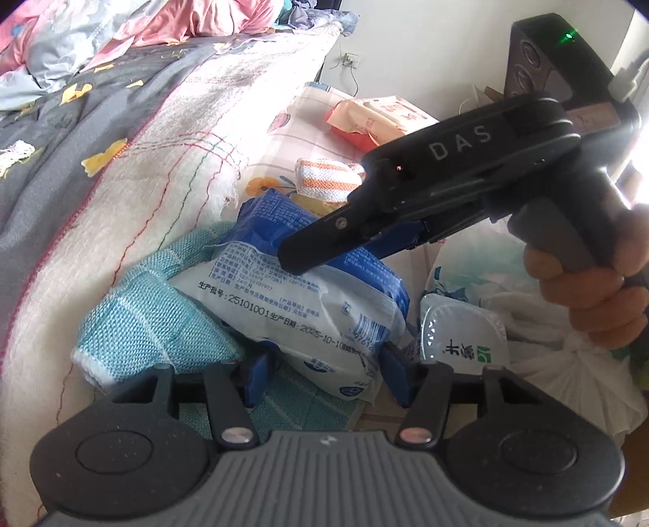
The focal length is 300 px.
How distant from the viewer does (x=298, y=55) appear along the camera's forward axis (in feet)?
1.681

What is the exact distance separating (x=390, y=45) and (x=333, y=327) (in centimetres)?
185.2

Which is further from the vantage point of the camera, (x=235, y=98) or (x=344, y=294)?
(x=235, y=98)

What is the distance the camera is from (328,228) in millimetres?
117

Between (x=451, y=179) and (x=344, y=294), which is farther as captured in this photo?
(x=344, y=294)

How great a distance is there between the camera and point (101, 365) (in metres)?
0.077

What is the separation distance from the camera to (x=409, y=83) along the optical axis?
1.522 metres

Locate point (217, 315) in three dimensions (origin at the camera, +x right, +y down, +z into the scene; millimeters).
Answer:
(-51, 18, 132)

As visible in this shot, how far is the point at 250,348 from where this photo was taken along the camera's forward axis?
138 millimetres

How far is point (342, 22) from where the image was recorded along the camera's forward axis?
3.687 feet

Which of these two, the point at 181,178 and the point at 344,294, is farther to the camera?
the point at 181,178

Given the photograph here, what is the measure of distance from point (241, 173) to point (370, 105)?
0.229 m

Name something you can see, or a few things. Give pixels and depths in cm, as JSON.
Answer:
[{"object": "sealed white cup", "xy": [463, 333], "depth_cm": 15.6}, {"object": "white plastic bag", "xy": [568, 365], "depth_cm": 14.0}, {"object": "blue-and-white wipes pack", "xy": [308, 308], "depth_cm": 14.1}, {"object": "teal knitted cloth", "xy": [142, 320], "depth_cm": 9.5}, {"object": "bed", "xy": [134, 170], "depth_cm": 17.0}]

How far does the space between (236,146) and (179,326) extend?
0.568 feet

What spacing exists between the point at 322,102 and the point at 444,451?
0.496 metres

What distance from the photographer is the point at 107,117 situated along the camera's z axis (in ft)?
0.759

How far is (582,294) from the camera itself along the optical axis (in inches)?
3.15

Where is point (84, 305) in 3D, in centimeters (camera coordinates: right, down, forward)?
(-10.8, 1.3, 10.1)
